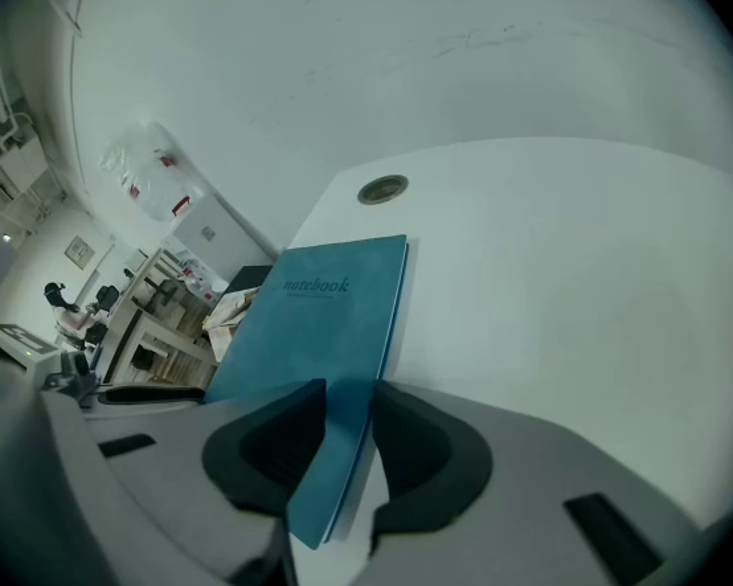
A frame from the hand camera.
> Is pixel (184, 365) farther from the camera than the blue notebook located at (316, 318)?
Yes.
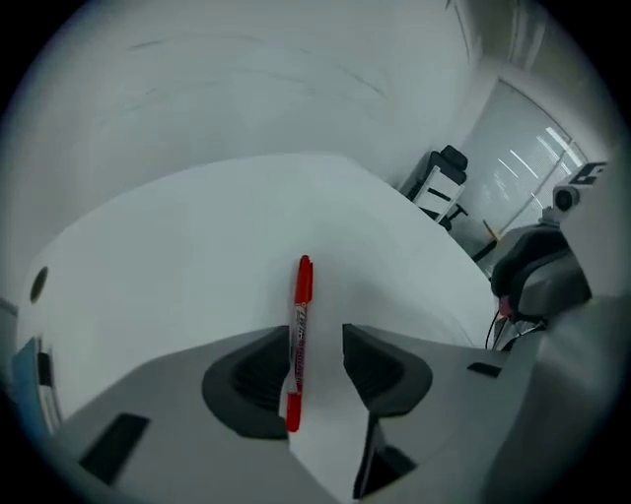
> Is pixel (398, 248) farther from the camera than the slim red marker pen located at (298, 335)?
Yes.
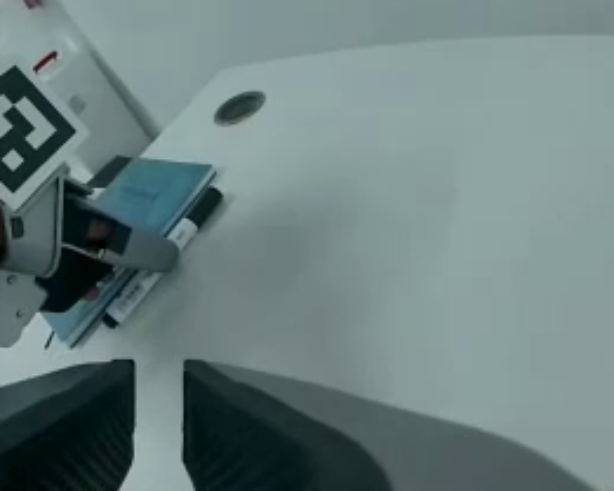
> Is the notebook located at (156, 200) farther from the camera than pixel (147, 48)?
No.
